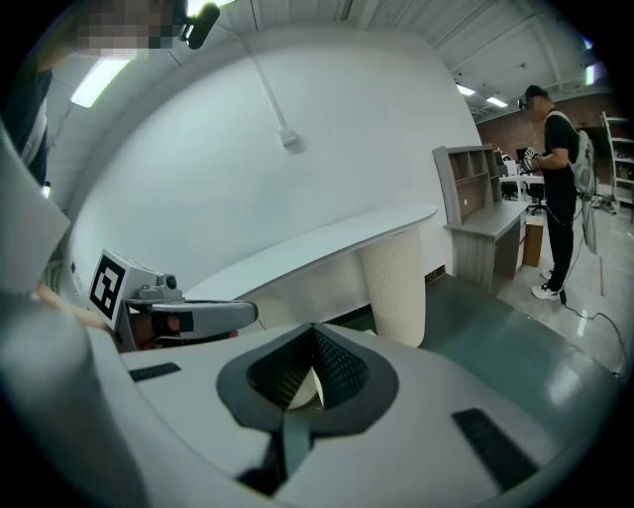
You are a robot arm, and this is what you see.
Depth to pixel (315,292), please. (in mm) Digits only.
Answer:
1013
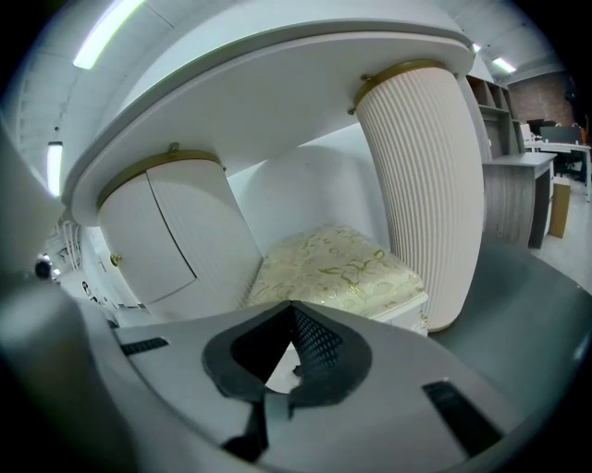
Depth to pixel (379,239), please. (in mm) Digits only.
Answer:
520
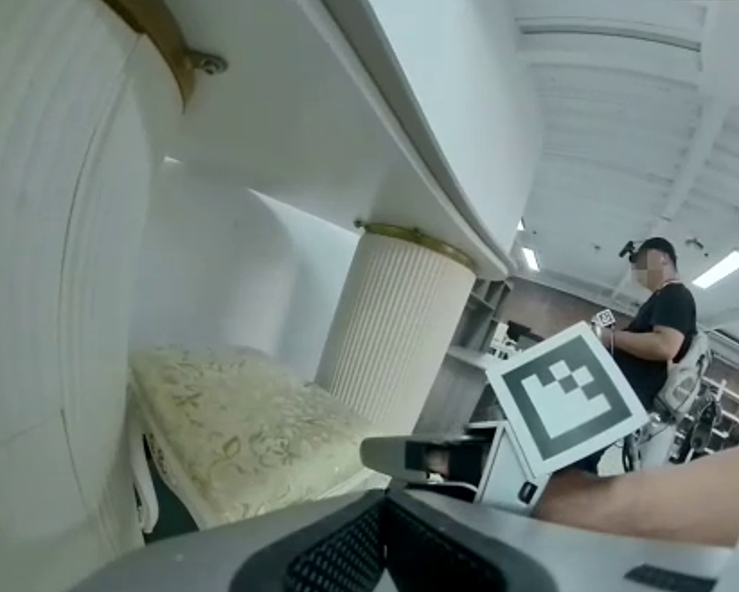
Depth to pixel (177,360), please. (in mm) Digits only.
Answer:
325
